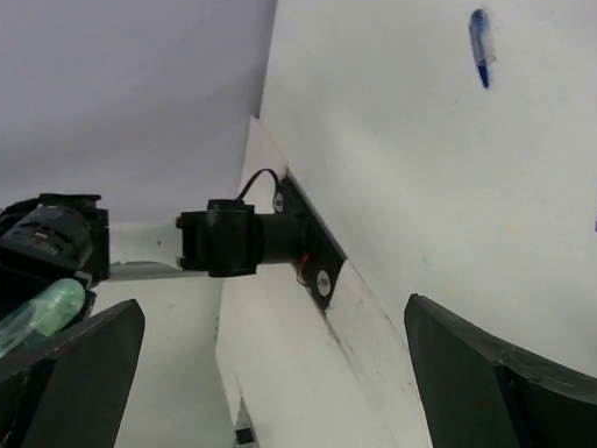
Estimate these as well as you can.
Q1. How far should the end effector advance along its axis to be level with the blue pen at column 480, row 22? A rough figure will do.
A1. Roughly 22 cm.

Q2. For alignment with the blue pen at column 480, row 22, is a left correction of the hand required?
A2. no

